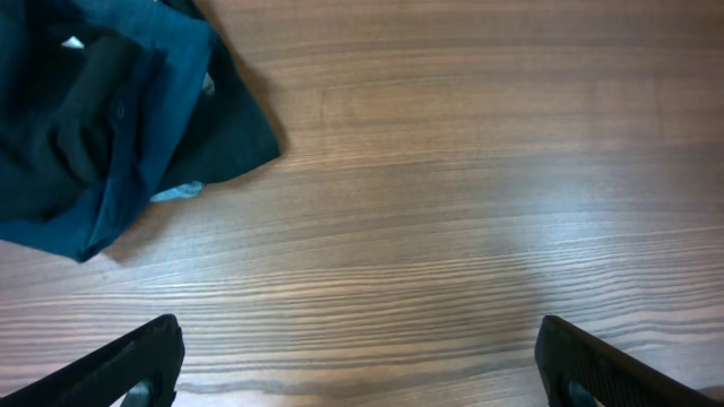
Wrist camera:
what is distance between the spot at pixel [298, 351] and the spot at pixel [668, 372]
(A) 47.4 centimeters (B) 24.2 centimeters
A

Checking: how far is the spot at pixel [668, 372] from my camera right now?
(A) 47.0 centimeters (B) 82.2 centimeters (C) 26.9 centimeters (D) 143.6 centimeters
A

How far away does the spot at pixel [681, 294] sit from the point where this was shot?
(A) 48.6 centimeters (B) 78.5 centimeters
A

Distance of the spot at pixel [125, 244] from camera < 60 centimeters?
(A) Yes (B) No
A

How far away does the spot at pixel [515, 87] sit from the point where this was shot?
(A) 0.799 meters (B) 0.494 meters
B

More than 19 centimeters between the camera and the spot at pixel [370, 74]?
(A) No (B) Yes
B

